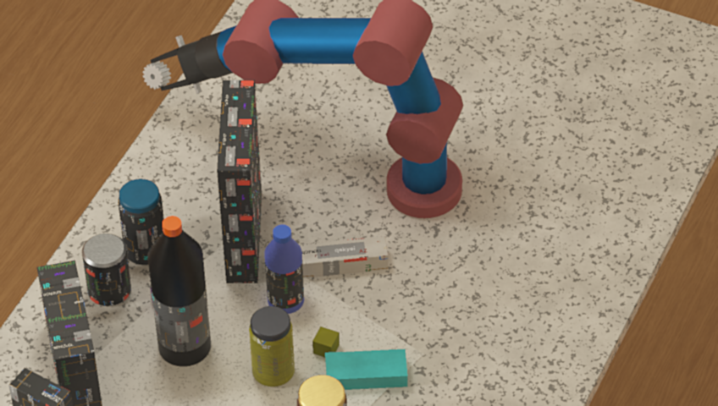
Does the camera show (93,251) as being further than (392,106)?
No

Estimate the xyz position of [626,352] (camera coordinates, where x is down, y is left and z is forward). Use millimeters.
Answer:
(299, -535, 5201)

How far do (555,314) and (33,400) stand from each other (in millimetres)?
898

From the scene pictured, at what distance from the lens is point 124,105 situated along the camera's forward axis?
5.669 m

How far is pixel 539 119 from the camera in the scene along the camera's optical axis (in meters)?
4.629

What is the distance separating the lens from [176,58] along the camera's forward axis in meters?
5.761

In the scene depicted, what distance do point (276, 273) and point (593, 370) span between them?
54.4 cm

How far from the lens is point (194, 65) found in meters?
4.466

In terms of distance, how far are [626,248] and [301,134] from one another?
24.40 inches

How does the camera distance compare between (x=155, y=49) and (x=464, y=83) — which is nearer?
(x=464, y=83)

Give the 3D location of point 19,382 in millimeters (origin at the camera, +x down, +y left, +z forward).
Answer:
(279, 526, 4032)

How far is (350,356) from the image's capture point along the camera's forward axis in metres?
4.243

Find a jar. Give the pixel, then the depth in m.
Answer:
(272, 346), 4.154 m

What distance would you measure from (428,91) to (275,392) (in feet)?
1.834

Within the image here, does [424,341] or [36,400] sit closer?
[36,400]

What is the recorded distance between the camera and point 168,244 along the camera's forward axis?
13.380 ft

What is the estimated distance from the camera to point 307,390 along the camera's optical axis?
4.094 meters

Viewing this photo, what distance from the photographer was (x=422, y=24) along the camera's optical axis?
13.966 feet
